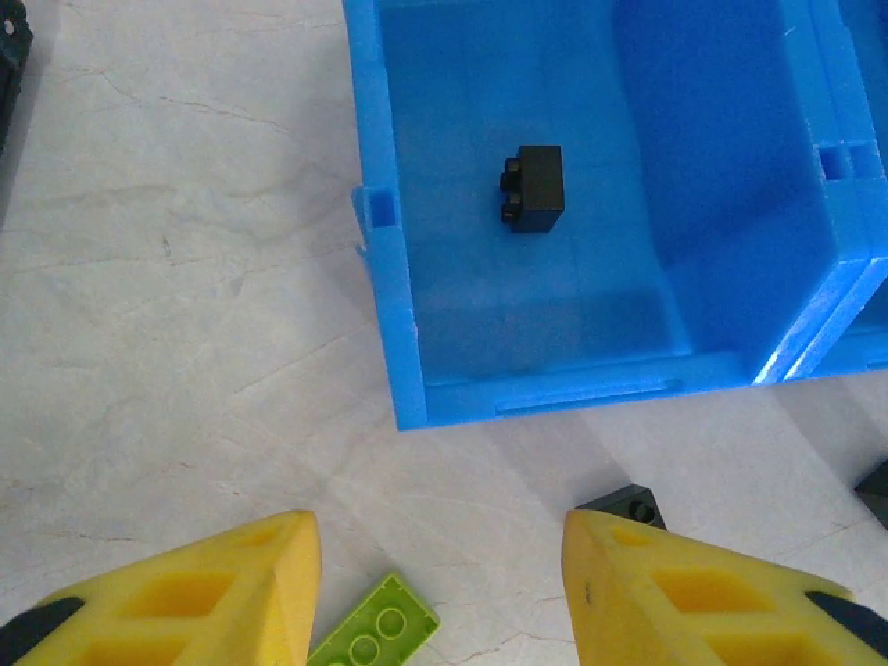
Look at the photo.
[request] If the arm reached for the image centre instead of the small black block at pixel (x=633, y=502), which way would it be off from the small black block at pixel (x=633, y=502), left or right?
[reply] left
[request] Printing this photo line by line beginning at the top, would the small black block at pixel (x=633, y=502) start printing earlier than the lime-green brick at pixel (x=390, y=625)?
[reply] yes
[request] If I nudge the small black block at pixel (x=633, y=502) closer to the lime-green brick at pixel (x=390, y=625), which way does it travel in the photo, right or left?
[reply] left
